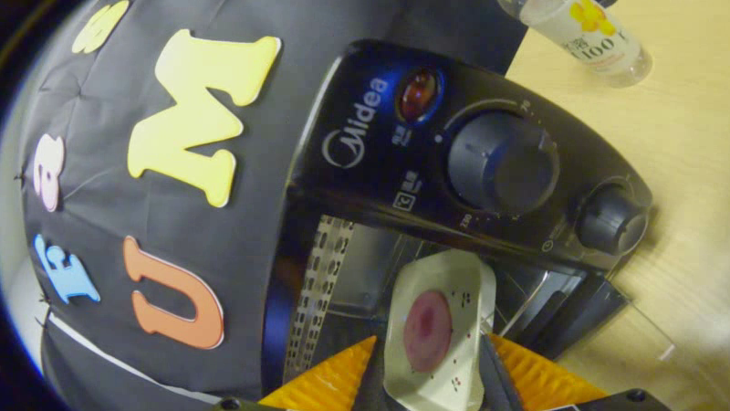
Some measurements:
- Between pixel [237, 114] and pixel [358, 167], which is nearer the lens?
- pixel [358, 167]
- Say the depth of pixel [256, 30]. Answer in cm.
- 38.1 centimeters
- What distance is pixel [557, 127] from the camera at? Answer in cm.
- 8.5 centimeters
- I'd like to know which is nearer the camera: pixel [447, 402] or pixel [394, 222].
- pixel [394, 222]
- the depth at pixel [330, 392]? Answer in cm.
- 8.8 centimeters
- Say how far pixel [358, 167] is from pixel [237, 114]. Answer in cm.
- 44.5 centimeters
